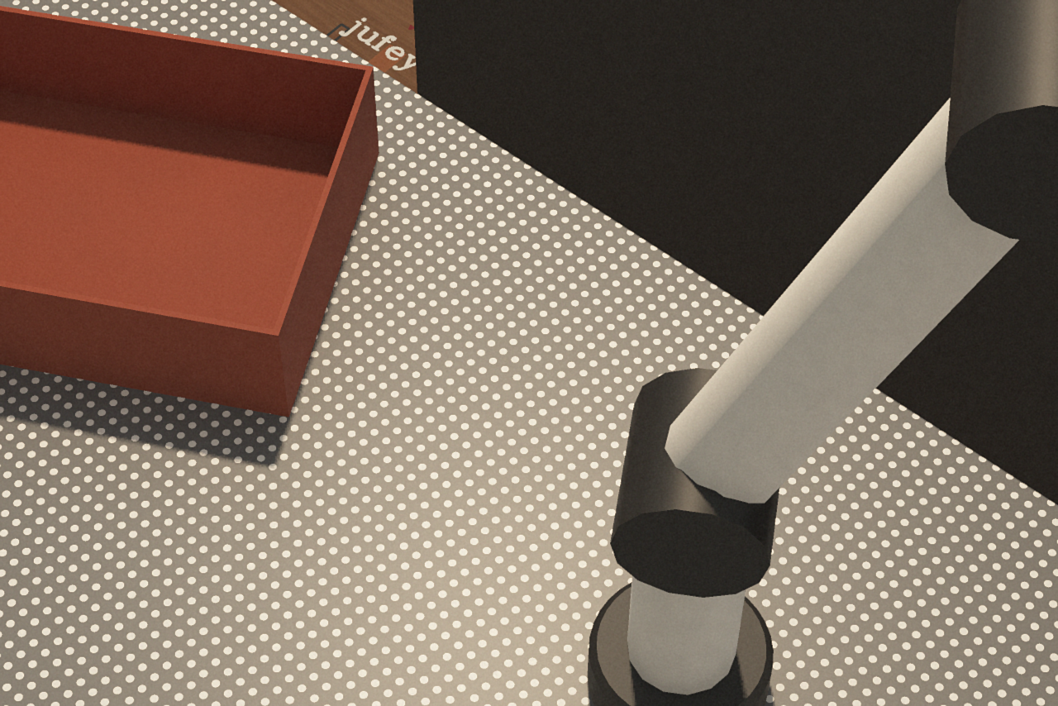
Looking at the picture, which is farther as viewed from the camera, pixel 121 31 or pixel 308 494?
pixel 121 31

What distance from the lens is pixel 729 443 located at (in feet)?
3.310

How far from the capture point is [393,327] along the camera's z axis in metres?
1.364

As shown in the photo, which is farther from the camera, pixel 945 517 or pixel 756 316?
pixel 756 316

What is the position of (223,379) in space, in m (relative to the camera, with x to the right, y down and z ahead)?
(-0.170, 0.014, 1.309)

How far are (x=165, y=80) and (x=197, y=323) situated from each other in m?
0.221

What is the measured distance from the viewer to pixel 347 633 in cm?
124.2

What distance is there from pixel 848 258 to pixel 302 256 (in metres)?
0.456

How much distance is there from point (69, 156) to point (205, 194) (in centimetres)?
9.1

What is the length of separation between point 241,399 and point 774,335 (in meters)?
0.443

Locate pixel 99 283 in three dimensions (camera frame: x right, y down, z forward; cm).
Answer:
(-25.2, -4.0, 137.8)

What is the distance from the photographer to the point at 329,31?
9.128ft

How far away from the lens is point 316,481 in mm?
1300

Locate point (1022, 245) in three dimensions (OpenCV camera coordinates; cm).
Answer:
(36.7, -8.0, 175.0)

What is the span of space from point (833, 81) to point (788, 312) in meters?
0.850

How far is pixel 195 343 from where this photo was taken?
1287 mm

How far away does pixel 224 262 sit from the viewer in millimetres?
1389

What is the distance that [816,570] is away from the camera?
126.7 cm

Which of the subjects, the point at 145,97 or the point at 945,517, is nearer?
the point at 945,517

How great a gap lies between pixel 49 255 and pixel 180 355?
0.465 feet

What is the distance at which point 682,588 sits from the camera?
42.49 inches
